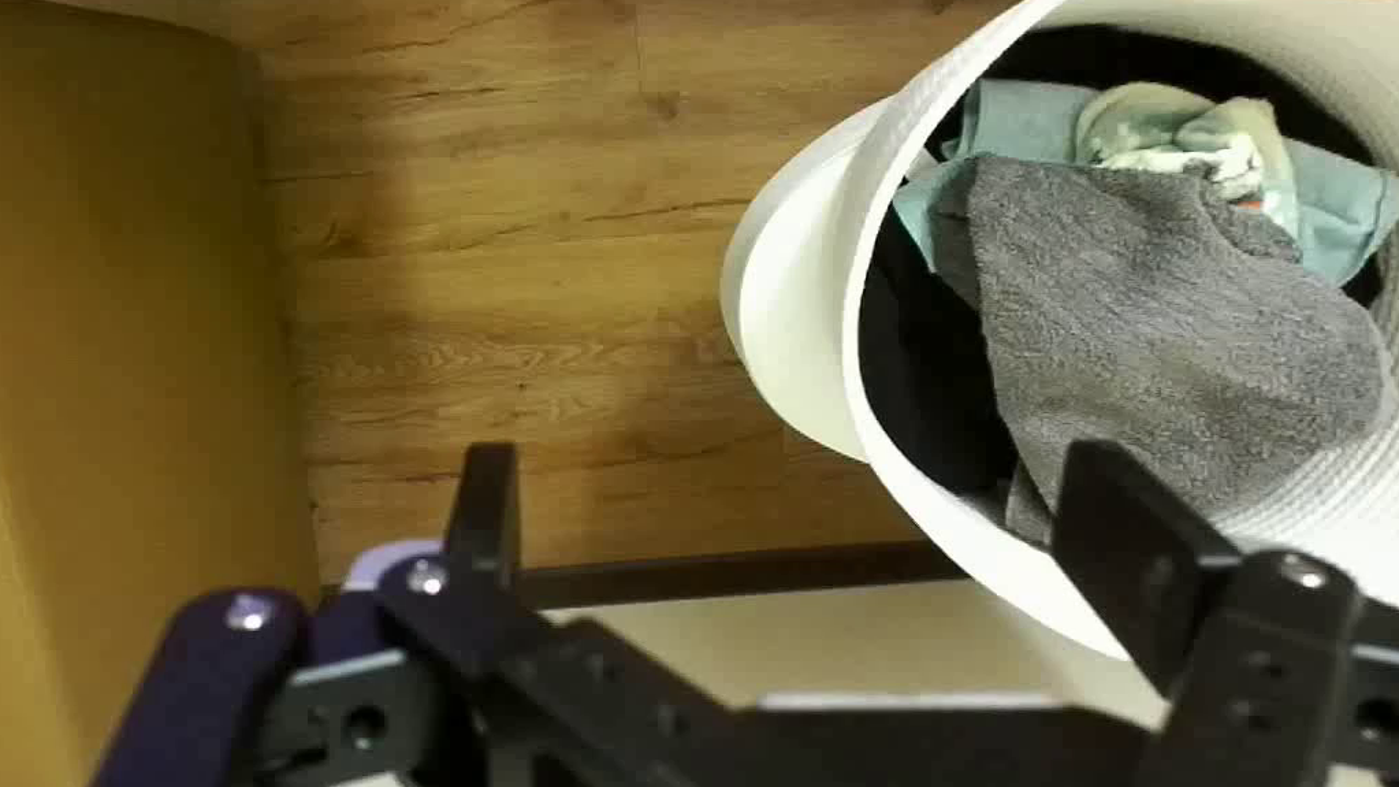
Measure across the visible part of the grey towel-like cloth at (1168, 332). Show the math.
True size ~ 22.1 cm
Endpoints: (1125, 172), (1217, 510)
Size in the image = sqrt((1217 - 1125)**2 + (510 - 172)**2) = 350 px
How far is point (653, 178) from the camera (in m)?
1.283
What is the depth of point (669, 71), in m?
1.247
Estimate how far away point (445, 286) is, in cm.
130.8
